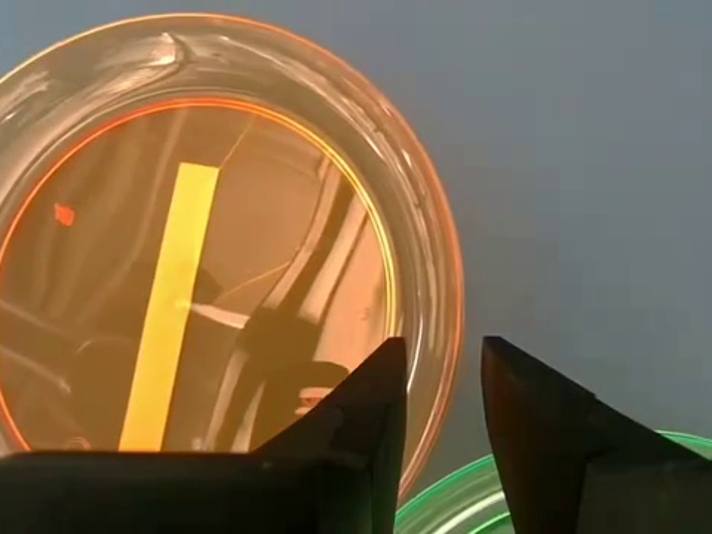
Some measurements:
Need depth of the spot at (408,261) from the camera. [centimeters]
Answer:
approximately 13.3 cm
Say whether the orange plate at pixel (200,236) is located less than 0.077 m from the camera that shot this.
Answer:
no
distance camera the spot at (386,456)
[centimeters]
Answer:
approximately 6.6 cm
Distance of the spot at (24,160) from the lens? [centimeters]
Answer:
approximately 14.4 cm
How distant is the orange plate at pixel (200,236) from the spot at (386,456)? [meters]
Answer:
approximately 0.096 m
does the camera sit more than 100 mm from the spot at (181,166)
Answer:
yes
